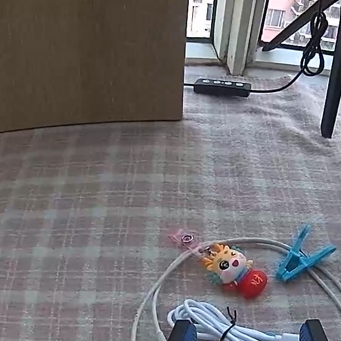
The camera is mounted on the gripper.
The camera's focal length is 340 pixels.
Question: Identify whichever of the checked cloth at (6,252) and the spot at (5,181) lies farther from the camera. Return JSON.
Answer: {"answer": "spot at (5,181)"}

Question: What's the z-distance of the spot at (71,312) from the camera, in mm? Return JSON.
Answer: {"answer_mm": 233}

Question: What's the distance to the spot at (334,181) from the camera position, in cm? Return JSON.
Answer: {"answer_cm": 31.5}

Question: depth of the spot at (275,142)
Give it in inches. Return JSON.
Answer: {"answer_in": 14.0}

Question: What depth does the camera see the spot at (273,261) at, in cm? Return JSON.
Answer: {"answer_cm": 25.4}

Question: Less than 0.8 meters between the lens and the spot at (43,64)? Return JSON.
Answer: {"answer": true}

